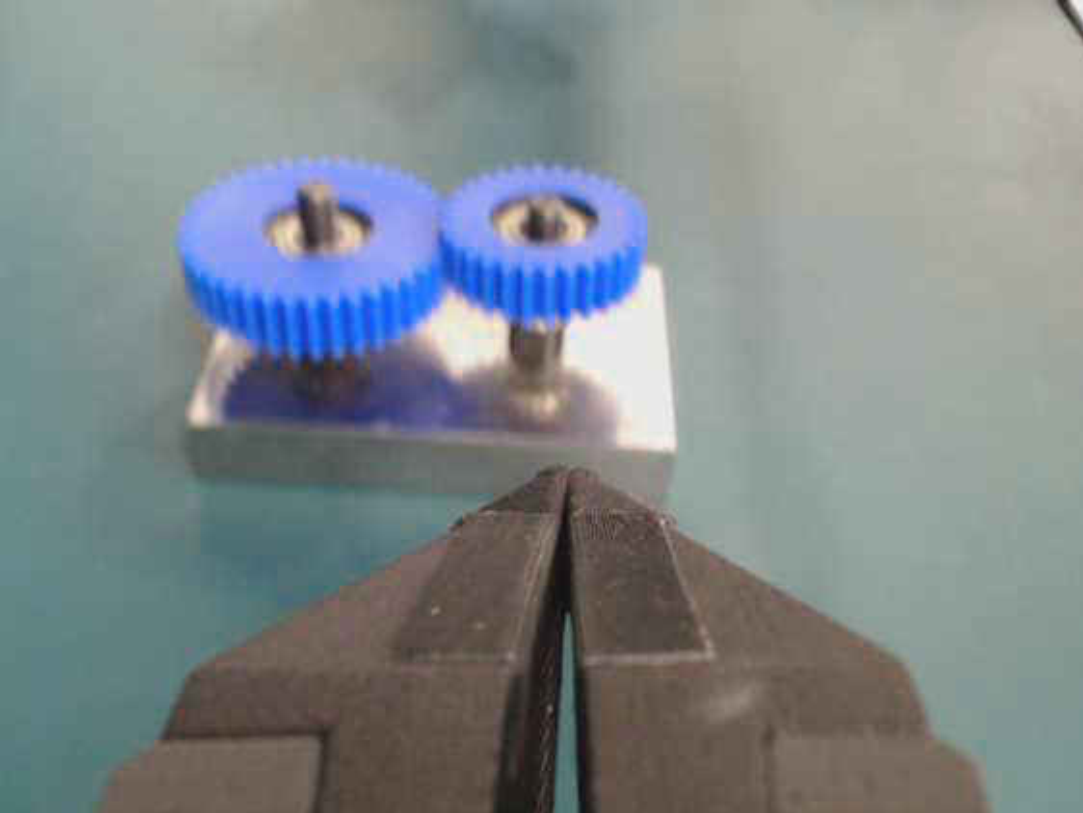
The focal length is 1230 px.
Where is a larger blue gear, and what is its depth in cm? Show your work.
Pixel: (318, 307)
Opposite edges: (182, 260), (438, 260)
Size in pixels = 438 − 182 = 256 px
Physical size ≈ 7.6 cm
Distance from the camera = focal length × physical size / size in pixels = 1230 × 7.6 / 256 = 36.5 cm
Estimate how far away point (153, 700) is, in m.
0.328
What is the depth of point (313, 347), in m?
0.364
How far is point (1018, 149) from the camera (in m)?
0.602
